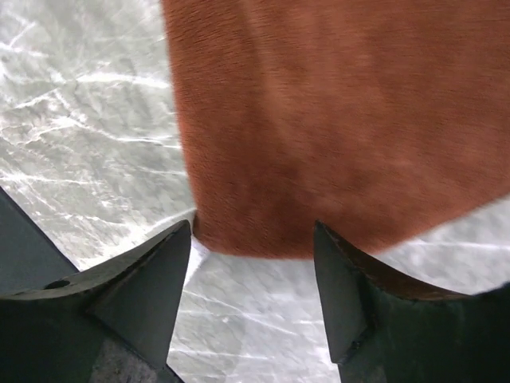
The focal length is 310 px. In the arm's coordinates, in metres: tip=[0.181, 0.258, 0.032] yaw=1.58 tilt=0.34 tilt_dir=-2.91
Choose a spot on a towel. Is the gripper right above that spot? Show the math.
Towel: at (356, 116)
Where the gripper would land: (253, 211)
Gap right in the image ≈ 0.044 m
Gap up in the image ≈ 0.051 m
Image right, in the arm's axes = (cos(yaw), sin(yaw)) = (cos(1.58), sin(1.58)) = (-0.009, 1.000)
Image up, in the arm's axes = (-sin(yaw), cos(yaw)) = (-1.000, -0.009)
Move = gap right · image right + gap up · image up = 0.044 · (-0.009, 1.000) + 0.051 · (-1.000, -0.009) = (-0.051, 0.044) m
Goal = tip + move = (0.181, 0.258) + (-0.051, 0.044) = (0.130, 0.302) m
Distance to move = √((-0.051)² + 0.044²) = 0.067 m
Lined up (within 0.02 m)? 0.067 ≥ 0.02, so no
